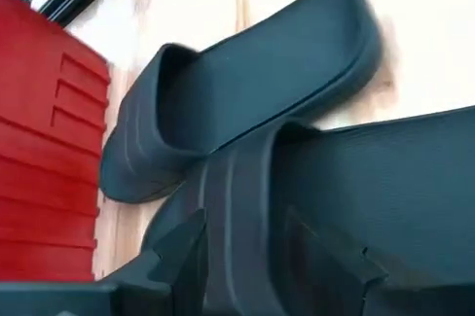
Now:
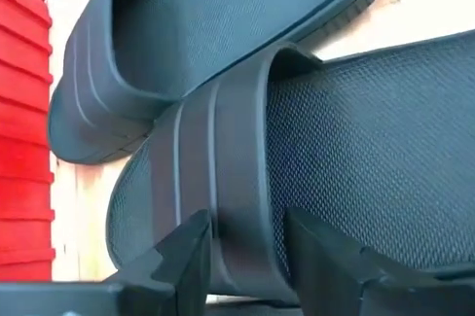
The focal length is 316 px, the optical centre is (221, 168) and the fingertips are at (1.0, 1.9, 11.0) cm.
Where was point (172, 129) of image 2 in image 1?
[199, 180]
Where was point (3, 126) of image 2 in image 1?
[64, 167]
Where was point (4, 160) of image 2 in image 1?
[61, 195]
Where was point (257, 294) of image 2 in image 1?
out of view
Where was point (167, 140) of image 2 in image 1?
[195, 188]
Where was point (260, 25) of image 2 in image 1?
[272, 100]
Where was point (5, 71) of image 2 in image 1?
[70, 121]
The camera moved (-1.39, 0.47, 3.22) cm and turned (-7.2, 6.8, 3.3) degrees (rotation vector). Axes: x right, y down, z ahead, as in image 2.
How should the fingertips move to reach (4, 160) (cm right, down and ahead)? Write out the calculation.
Same point in image 1: (61, 195)
Lens distortion: small
With the camera's turn undone = (61, 195) rotated by (7.2, -6.8, -3.3) degrees = (12, 167)
Disparity in x = 12 - 4 = 8 px, too small to triangulate
Depth by eye ≈ 23.4 cm
Right of the camera ≈ -16.3 cm
Down from the camera ≈ -0.5 cm
Offset = (right, down, depth) - fingertips = (-16.3, -0.5, 23.4) - (1.0, 1.9, 11.0) = (-17.3, -2.4, 12.4) cm
Is that point where the fingertips would close? no
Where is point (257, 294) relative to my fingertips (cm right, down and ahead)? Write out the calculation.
Same point in image 1: out of view, so can't triangulate
Depth by eye ≈ 11.4 cm
Right of the camera = (x - centre x) * depth / focal length = (257 - 221) * 11.4 / 316 = 1.3 cm
Down from the camera = (y - centre y) * depth / focal length = (294 - 168) * 11.4 / 316 = 4.5 cm
Offset = (right, down, depth) - fingertips = (1.3, 4.5, 11.4) - (1.0, 1.9, 11.0) = (0.3, 2.6, 0.4) cm
Is that point where the fingertips would close? no
